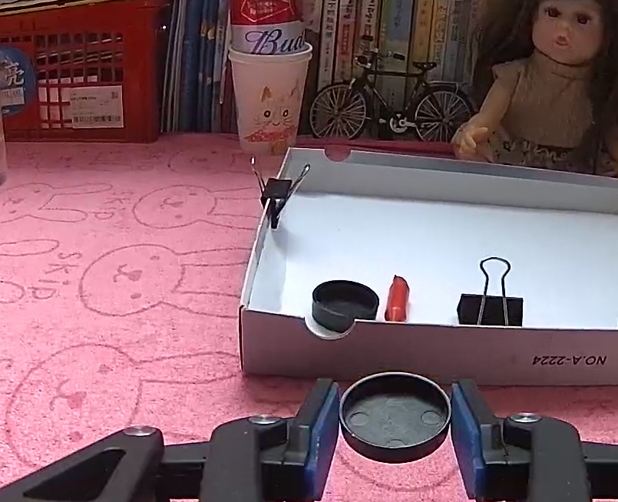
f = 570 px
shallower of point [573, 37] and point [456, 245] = Point [456, 245].
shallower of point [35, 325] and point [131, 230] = Point [35, 325].
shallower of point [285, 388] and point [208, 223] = Point [285, 388].
